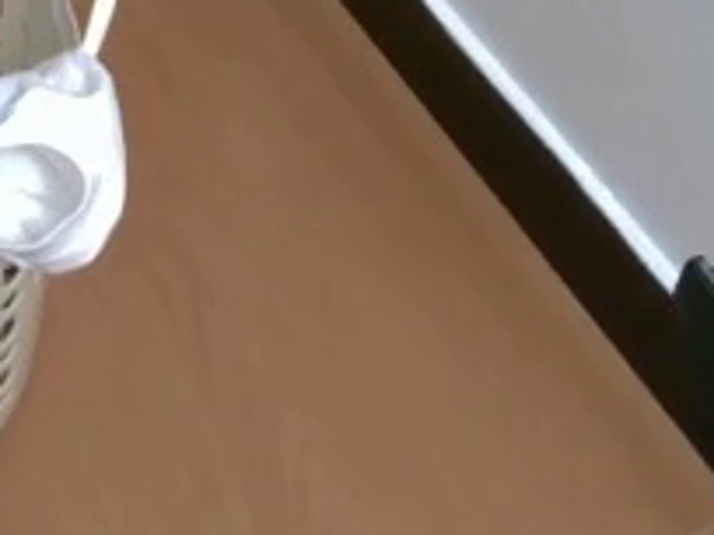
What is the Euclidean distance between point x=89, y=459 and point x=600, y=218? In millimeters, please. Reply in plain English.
The segment joining point x=89, y=459 and point x=600, y=218 has a length of 436 millimeters.
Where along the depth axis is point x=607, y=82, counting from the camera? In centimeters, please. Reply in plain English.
From the viewpoint of this photo, point x=607, y=82 is 88.6 centimeters away.
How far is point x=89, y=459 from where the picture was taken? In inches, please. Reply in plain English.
The distance from the camera to point x=89, y=459 is 32.2 inches.
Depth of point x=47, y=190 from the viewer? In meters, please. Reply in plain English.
From the lens, point x=47, y=190 is about 0.476 meters away.
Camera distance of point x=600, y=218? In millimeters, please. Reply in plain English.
The distance from the camera to point x=600, y=218 is 930 millimeters.
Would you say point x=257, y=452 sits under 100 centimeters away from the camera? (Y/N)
Y
